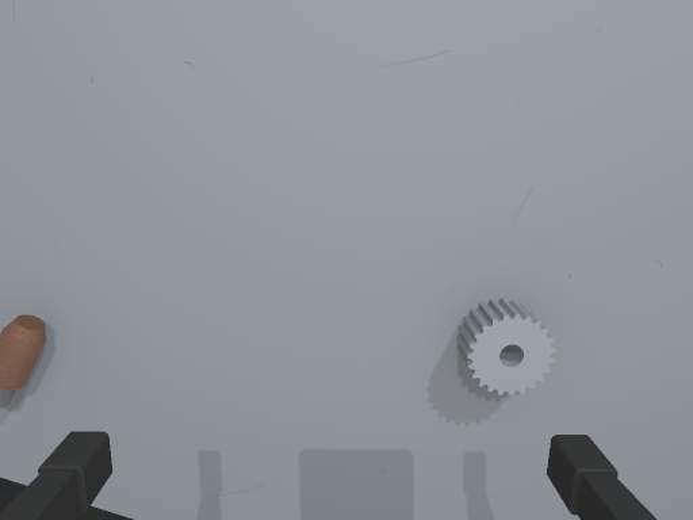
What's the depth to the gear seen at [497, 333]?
around 209 millimeters
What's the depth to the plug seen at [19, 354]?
around 213 millimeters
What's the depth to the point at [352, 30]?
around 198 millimeters
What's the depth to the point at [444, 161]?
around 211 millimeters
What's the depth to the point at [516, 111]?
around 207 millimeters
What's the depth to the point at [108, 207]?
around 214 millimeters
